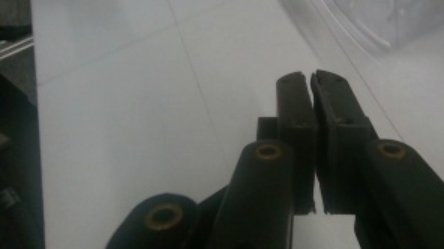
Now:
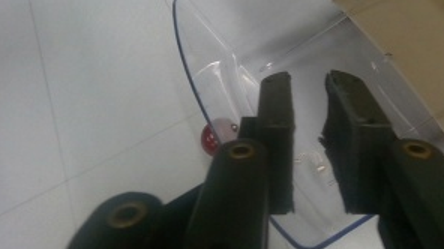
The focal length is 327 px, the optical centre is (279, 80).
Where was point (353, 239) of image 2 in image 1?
[404, 58]
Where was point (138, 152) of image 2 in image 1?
[231, 5]
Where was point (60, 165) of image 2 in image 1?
[171, 14]
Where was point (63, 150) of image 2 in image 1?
[172, 5]
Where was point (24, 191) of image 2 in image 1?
[145, 30]
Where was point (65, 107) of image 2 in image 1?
out of view
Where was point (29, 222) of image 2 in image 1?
[151, 49]
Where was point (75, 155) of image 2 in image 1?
[181, 7]
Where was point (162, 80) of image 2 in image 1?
out of view
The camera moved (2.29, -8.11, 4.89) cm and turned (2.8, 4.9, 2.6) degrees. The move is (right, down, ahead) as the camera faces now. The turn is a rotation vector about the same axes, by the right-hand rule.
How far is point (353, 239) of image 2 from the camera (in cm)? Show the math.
Same point in image 1: (404, 58)
Lens distortion: small
Corrected for the turn = (404, 58) rotated by (-2.8, -4.9, -2.6) degrees = (372, 70)
Parallax in y = 70 − 239 = -169 px
Pixels from centre = 70 − 80 = -10 px
Depth = (focal length × move down − pixels from centre × move ahead) ÷ parallax = (327 × (-8.11) − (-10) × 4.89) ÷ (-169) = (-2651.97 − (-48.9)) ÷ (-169) = -2603.07 ÷ (-169) = 15.4 cm
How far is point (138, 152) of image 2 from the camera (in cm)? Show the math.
Same point in image 1: (231, 5)
Lens distortion: small
Corrected for the turn = (231, 5) rotated by (-2.8, -4.9, -2.6) degrees = (200, 23)
Parallax in y = 23 − 152 = -129 px
Pixels from centre = 23 − 80 = -57 px
Depth = (focal length × move down − pixels from centre × move ahead) ÷ parallax = (327 × (-8.11) − (-57) × 4.89) ÷ (-129) = (-2651.97 − (-278.73)) ÷ (-129) = -2373.24 ÷ (-129) = 18.4 cm
